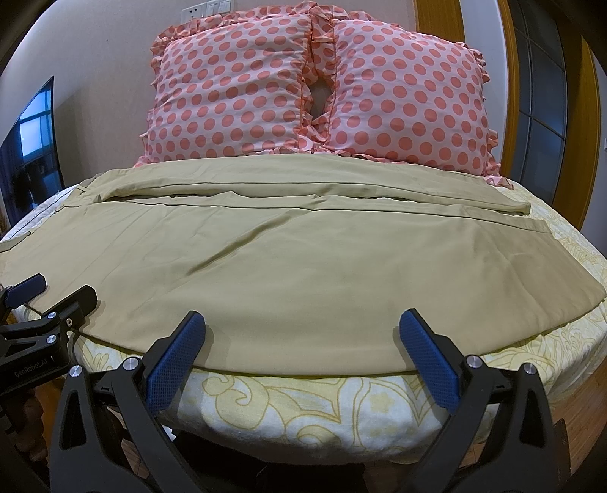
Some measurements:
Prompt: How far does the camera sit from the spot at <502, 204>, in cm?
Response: 27.3 cm

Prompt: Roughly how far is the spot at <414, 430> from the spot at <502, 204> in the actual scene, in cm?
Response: 37.1 cm

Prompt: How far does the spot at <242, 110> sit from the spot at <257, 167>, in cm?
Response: 22.8 cm

